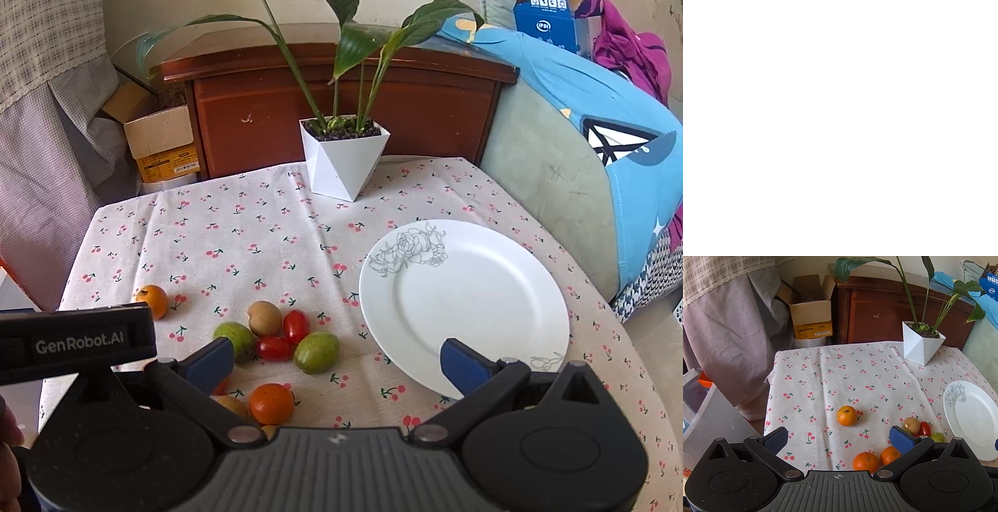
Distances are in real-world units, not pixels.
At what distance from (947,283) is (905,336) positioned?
44.9 cm

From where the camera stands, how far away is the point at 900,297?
308 millimetres

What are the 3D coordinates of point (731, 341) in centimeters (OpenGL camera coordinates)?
(-29.8, 11.9, -34.5)

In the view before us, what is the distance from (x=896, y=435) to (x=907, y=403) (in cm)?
16.9

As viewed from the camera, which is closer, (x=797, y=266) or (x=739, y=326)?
(x=739, y=326)

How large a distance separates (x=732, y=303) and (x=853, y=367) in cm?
34.4

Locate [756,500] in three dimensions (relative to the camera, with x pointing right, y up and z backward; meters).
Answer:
(-0.030, -0.041, -0.039)

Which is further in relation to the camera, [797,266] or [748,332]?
[797,266]

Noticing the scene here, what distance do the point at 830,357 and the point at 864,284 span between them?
0.587 ft

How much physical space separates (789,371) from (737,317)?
0.219 m

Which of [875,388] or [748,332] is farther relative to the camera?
[748,332]

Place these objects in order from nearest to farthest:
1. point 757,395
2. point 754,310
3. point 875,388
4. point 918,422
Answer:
point 918,422 < point 875,388 < point 754,310 < point 757,395

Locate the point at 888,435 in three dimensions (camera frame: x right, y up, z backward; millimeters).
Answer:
(75, -79, -227)

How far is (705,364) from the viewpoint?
328mm

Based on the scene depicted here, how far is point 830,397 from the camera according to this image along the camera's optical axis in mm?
271

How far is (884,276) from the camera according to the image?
0.295 meters

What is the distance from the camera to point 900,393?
0.940 feet

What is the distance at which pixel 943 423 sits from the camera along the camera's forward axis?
243 millimetres

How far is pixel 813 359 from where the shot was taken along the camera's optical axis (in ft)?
1.120

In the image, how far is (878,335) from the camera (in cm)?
39.4

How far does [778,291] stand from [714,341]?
0.835 feet

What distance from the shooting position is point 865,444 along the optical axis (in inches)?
8.54

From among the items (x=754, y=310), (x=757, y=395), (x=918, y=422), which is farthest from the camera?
(x=757, y=395)
